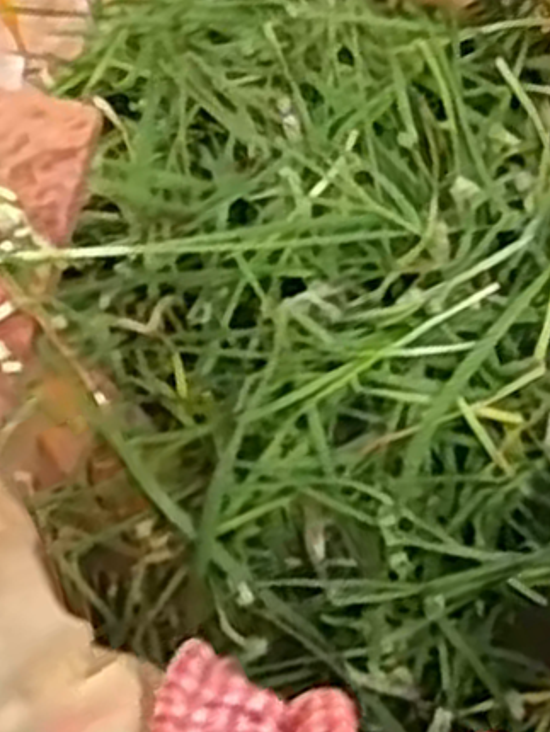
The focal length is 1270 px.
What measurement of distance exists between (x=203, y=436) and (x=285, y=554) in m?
0.089

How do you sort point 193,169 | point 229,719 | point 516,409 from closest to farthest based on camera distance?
point 229,719, point 516,409, point 193,169

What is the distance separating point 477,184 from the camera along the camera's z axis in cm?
80.0

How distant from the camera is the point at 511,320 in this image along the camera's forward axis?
777mm

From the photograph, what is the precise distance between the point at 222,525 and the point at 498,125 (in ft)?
1.076

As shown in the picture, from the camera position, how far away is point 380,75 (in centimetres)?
85.3

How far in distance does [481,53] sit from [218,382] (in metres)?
0.293

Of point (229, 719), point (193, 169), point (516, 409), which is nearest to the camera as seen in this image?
point (229, 719)

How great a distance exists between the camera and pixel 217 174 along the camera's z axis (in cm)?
83.5

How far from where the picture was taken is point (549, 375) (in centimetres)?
76.7

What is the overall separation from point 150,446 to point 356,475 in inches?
5.21

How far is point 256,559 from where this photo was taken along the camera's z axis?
0.802 metres

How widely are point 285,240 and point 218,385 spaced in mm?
98

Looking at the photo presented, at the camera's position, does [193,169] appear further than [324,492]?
Yes

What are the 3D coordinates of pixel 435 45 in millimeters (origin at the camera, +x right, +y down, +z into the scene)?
(106, -213, 830)

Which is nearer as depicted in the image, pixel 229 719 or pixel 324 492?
pixel 229 719

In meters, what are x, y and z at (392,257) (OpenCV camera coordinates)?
(0.074, -0.068, 0.794)

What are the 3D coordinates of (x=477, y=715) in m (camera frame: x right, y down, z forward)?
(0.133, 0.228, 0.835)

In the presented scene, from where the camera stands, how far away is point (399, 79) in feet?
2.734

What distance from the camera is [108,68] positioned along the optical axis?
0.909 m

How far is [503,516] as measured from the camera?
789mm

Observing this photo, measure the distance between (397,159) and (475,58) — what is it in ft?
0.343
